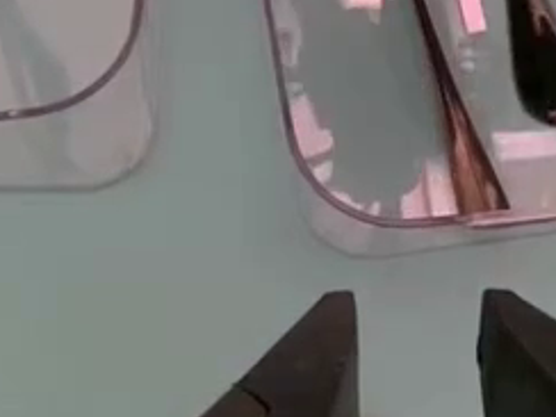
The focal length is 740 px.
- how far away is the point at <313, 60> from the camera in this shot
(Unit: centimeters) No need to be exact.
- 32 cm
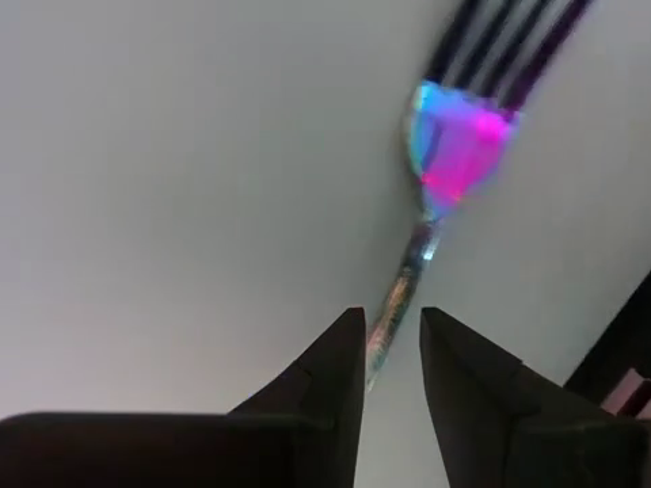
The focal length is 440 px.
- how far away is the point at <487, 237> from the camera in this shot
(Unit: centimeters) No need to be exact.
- 11 cm
